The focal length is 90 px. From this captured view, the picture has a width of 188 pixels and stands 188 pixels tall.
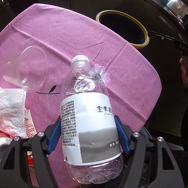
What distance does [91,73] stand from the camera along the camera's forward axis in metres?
0.115

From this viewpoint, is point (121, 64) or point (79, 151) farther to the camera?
point (121, 64)

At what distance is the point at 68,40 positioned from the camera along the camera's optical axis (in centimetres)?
16.9

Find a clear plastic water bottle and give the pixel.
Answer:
(87, 115)

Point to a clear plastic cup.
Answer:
[26, 69]

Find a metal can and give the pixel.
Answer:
[0, 146]

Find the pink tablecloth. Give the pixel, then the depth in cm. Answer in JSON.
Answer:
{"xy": [74, 36], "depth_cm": 17.2}

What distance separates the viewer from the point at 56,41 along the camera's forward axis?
6.52 inches

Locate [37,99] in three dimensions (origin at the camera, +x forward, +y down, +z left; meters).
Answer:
(0.146, 0.011, 0.108)

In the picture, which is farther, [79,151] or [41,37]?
[41,37]

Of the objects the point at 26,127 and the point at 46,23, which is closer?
the point at 26,127

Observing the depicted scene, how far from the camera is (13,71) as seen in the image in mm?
144

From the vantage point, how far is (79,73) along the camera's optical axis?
0.112m

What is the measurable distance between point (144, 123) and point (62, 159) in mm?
190

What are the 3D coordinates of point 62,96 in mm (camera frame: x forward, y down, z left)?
(104, 3, 39)

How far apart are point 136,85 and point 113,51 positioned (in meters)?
0.089

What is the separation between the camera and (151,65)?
18.8 cm

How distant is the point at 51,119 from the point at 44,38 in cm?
19.2

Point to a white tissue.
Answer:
(5, 110)

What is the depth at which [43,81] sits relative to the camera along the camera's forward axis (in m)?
0.152

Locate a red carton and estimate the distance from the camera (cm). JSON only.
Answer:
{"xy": [29, 127], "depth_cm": 13.3}

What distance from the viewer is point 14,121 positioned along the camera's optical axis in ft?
0.332

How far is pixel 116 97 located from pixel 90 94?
87 mm
